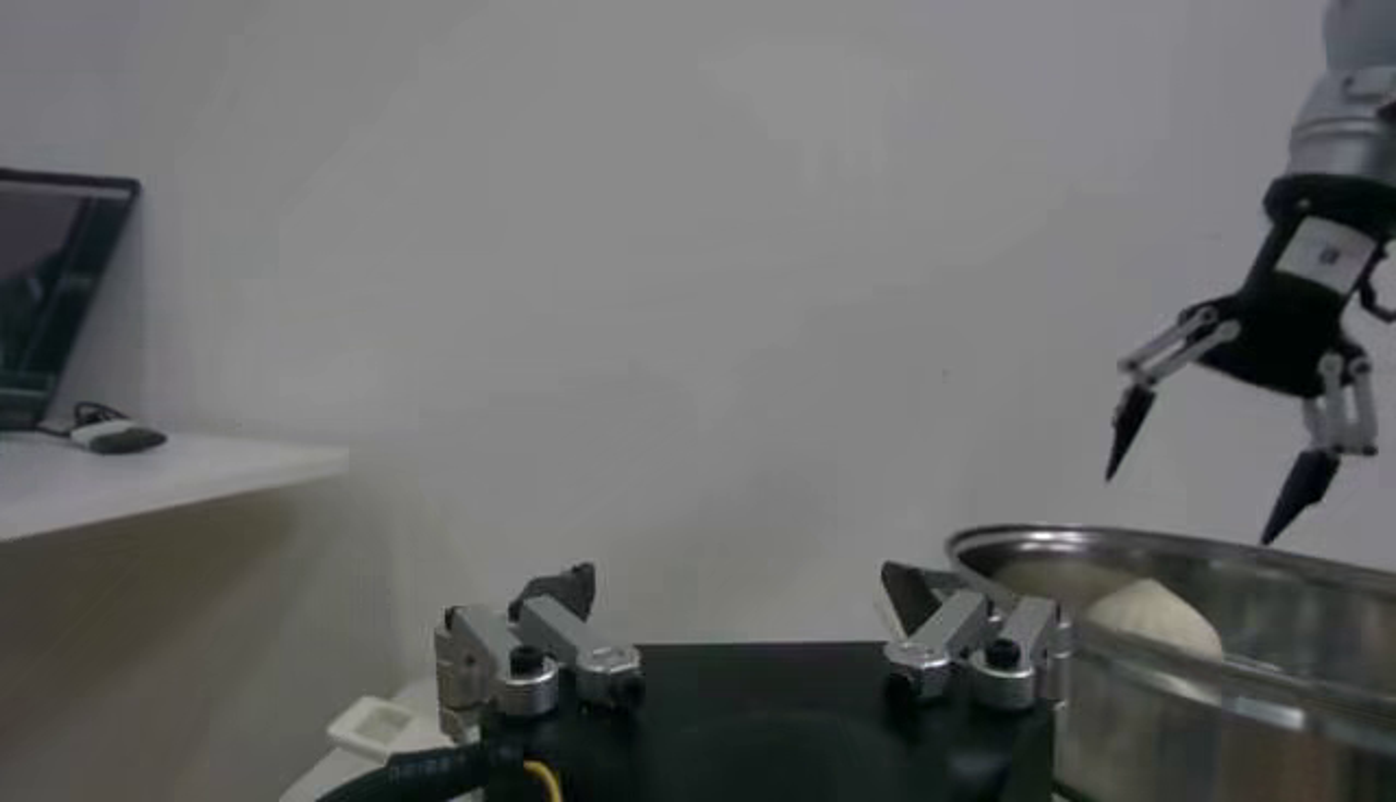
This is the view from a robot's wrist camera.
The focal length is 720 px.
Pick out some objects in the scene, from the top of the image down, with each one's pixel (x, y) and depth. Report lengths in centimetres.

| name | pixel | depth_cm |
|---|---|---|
| black laptop | [59, 234] | 64.7 |
| white plastic object | [86, 434] | 52.3 |
| white plastic object | [1148, 609] | 42.7 |
| stainless steel pot | [1301, 707] | 24.2 |
| white plastic object | [374, 728] | 40.0 |

